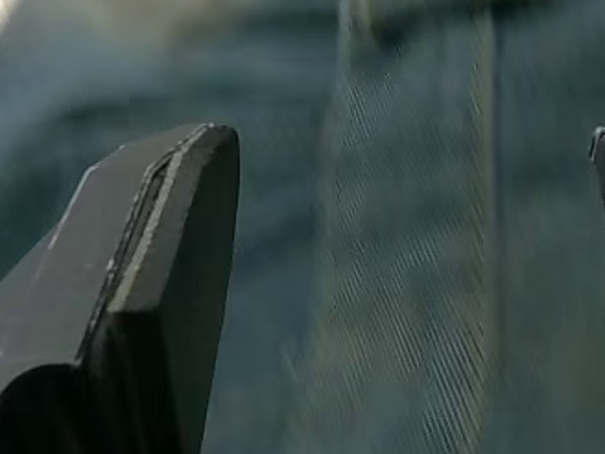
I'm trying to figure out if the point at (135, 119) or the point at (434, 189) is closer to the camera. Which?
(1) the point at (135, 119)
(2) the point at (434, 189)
(2)
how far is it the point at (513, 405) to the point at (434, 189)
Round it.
2 in.
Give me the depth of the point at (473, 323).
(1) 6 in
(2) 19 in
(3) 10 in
(1)
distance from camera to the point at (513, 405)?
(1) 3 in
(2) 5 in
(2)
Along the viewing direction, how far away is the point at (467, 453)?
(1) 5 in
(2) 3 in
(1)
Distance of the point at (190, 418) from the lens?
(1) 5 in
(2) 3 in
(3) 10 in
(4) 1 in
(2)
